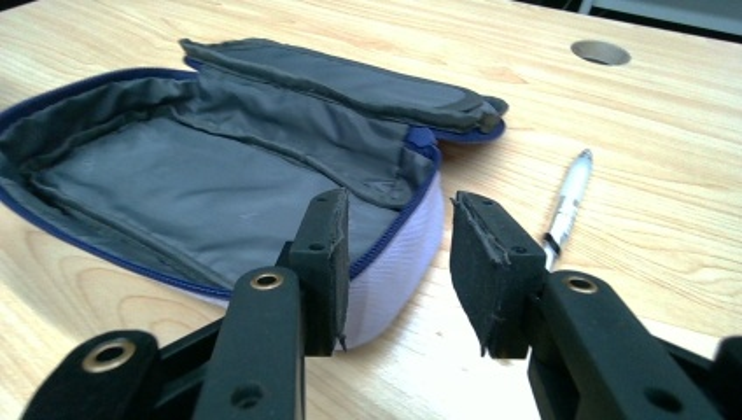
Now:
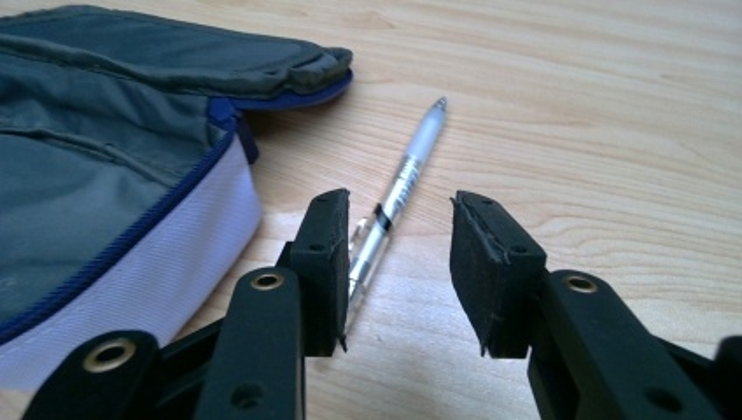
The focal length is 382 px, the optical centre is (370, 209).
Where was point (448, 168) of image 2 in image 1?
[598, 212]
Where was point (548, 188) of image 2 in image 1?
[695, 240]
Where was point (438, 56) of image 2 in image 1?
[572, 113]
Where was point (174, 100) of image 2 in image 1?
[375, 125]
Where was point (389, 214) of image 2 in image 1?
[559, 244]
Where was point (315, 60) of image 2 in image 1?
[481, 105]
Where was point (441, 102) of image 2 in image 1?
[586, 152]
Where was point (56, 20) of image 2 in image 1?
[249, 49]
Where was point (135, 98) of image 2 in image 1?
[339, 120]
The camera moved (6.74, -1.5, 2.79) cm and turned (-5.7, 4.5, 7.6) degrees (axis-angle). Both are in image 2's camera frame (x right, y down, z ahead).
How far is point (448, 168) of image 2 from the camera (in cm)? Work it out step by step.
In image 1: (598, 212)
Lens distortion: small
With the camera's turn undone = (598, 212) rotated by (5.7, -4.5, -7.6) degrees = (557, 147)
Shift in x = 557 - 448 = 109 px
Pixels from centre = 557 - 370 = 187 px
Depth = (focal length * move right - pixels from centre * move ahead) / shift = (382 * 6.74 - 187 * 2.79) / 109 = (2574.68 - 521.73) / 109 = 2052.95 / 109 = 18.8 cm
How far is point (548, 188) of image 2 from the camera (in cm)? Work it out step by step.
In image 1: (695, 240)
Lens distortion: small
With the camera's turn undone = (695, 240) rotated by (5.7, -4.5, -7.6) degrees = (646, 162)
Shift in x = 646 - 548 = 98 px
Pixels from centre = 646 - 370 = 276 px
Depth = (focal length * move right - pixels from centre * move ahead) / shift = (382 * 6.74 - 276 * 2.79) / 98 = (2574.68 - 770.04) / 98 = 1804.64 / 98 = 18.4 cm
